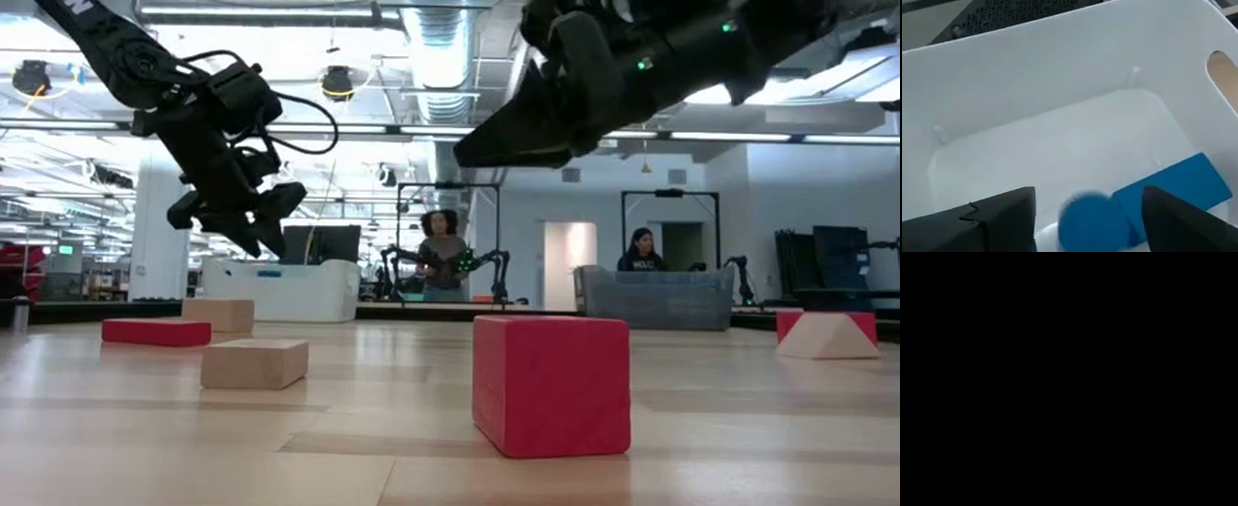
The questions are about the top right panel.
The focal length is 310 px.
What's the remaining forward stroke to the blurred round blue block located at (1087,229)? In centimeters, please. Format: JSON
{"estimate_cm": 1.4}
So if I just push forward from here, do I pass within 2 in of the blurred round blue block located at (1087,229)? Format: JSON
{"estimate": true}
